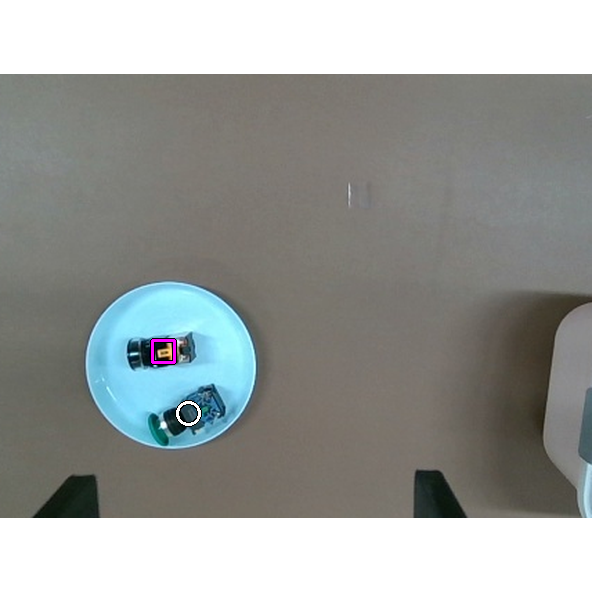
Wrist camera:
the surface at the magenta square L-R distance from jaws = Left 12.8 cm
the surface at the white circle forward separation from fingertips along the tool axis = 41.4 cm
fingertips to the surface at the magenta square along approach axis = 40.1 cm
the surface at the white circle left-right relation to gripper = Left
